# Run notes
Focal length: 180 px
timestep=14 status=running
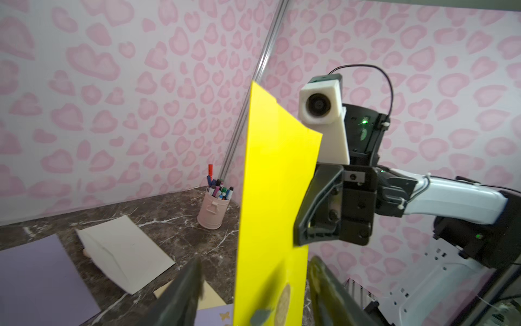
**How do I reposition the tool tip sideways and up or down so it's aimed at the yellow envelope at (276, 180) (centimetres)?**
The move is 1.1 cm right and 3.8 cm up.

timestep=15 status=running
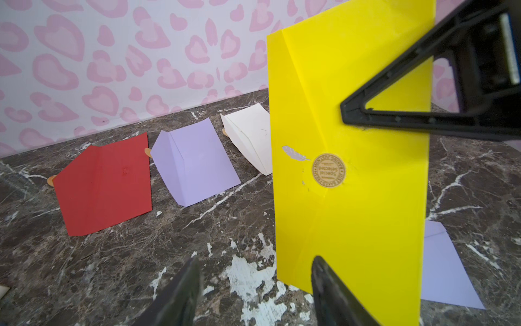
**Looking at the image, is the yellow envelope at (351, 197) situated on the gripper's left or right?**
That's right.

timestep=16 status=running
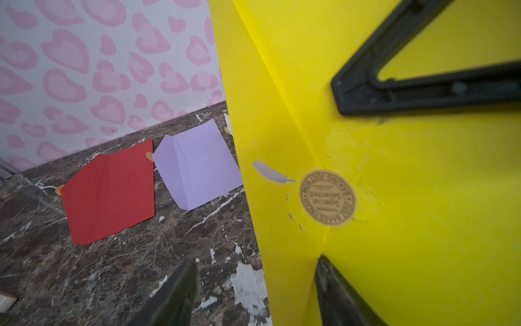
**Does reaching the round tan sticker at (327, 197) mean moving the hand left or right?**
Easy: right.

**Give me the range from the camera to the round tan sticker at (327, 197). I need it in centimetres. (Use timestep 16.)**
Maybe 8.3 cm.

